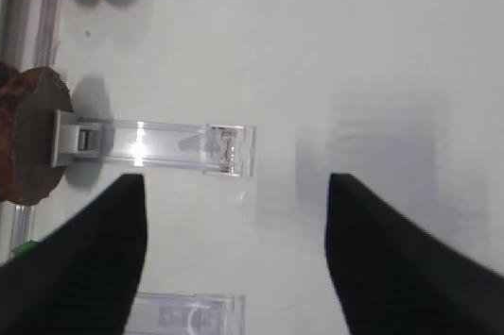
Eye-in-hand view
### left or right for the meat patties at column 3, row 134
Left.

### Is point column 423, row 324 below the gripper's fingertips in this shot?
Yes.

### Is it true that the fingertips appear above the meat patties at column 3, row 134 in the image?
No.

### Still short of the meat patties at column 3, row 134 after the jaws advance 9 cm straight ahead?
Yes.

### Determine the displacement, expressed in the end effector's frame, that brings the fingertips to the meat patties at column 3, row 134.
Left by 13.2 cm; down by 4.2 cm; forward by 13.7 cm.

